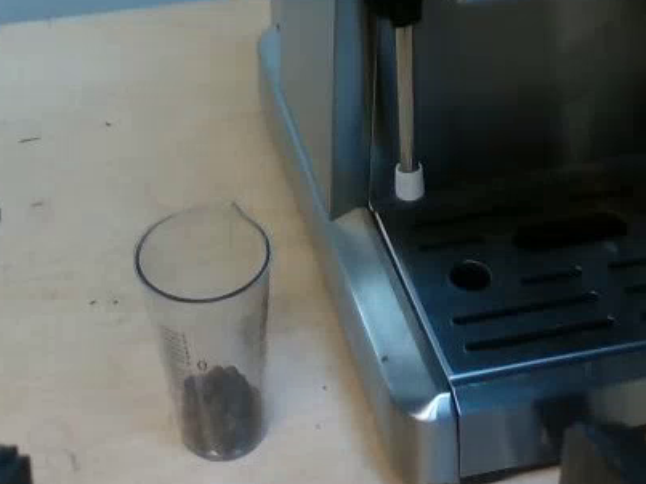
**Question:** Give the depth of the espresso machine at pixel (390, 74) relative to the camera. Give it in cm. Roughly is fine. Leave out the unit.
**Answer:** 42

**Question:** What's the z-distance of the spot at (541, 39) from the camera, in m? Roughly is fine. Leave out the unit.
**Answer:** 0.43

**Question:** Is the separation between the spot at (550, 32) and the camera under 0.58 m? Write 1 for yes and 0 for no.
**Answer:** 1

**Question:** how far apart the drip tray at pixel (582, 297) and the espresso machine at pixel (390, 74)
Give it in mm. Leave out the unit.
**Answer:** 128

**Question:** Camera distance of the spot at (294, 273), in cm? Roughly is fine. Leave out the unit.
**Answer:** 52

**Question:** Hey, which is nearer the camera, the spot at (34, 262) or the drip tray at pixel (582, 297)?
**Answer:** drip tray at pixel (582, 297)

